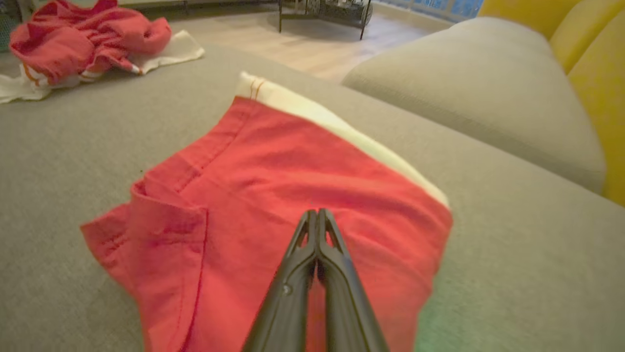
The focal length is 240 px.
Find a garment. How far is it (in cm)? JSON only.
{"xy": [293, 162], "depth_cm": 13.7}
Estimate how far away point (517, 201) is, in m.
0.210
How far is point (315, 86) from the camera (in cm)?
34.0
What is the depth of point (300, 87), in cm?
32.8
